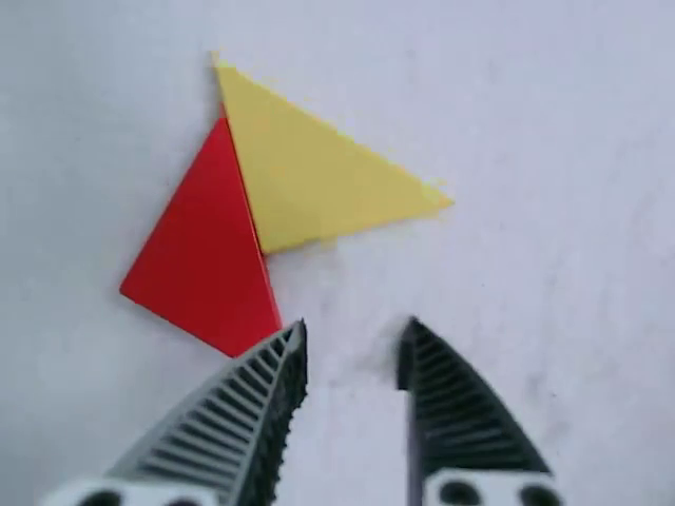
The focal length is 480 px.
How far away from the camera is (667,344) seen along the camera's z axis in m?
0.162

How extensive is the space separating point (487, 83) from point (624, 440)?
0.130 meters

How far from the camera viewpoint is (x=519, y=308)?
0.161 metres

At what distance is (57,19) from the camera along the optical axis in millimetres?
159

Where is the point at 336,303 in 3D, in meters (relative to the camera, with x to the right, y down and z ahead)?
(0.004, 0.019, 0.160)

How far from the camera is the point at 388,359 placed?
16.1 cm

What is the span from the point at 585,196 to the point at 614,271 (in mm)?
27

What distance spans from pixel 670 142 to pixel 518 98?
0.174ft

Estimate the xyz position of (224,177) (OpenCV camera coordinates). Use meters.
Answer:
(-0.032, -0.022, 0.151)

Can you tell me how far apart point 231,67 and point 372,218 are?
6.4 centimetres

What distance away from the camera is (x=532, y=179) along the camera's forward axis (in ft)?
0.522

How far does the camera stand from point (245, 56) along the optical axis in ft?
0.517

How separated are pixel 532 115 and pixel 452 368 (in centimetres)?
9.4

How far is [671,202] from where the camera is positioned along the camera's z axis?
0.160 meters

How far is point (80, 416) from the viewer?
6.35 inches

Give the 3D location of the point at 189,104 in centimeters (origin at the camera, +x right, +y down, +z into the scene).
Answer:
(-4.5, -4.7, 15.9)

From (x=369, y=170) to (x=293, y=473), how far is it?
0.105m

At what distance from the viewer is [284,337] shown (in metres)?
0.124
